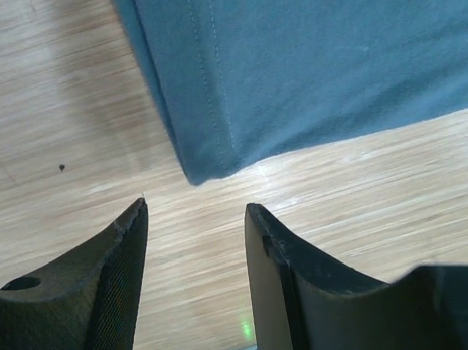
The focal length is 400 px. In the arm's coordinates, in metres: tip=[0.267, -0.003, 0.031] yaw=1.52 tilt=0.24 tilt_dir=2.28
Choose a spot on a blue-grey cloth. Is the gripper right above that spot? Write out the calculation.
Blue-grey cloth: pixel (290, 32)
Going straight down, the gripper lands at: (192, 181)
Error right in the picture: about 0.035 m
Error up in the picture: about 0.059 m
Picture right, in the arm's axes = (cos(yaw), sin(yaw)) = (cos(1.52), sin(1.52)) = (0.051, 0.999)
Picture up, in the arm's axes = (-sin(yaw), cos(yaw)) = (-0.999, 0.051)
Move = error right * picture right + error up * picture up = 0.035 * (0.051, 0.999) + 0.059 * (-0.999, 0.051) = (-0.057, 0.038) m
Goal = tip + move = (0.267, -0.003) + (-0.057, 0.038) = (0.210, 0.035) m
Distance to move = sqrt((-0.057)^2 + 0.038^2) = 0.069 m
Lined up (within 0.02 m)? 0.069 >= 0.02, so no
